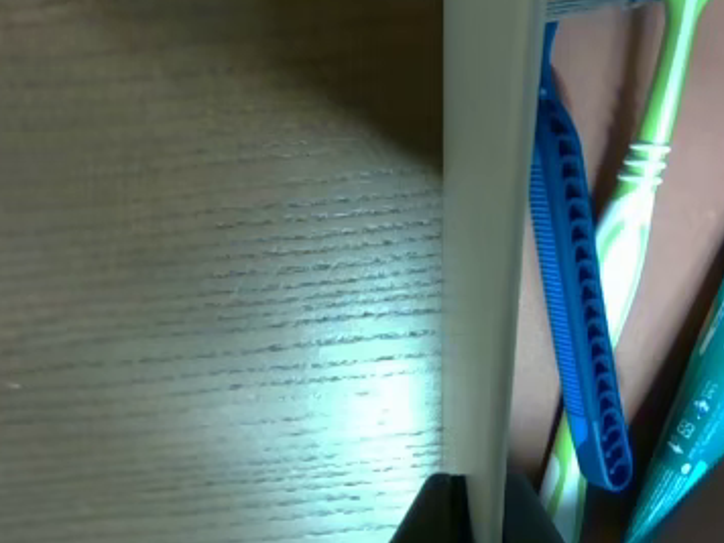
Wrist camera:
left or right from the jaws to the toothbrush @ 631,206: right
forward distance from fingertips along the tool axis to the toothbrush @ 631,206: 0.059 m
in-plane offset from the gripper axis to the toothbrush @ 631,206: right 0.036 m, then up 0.024 m
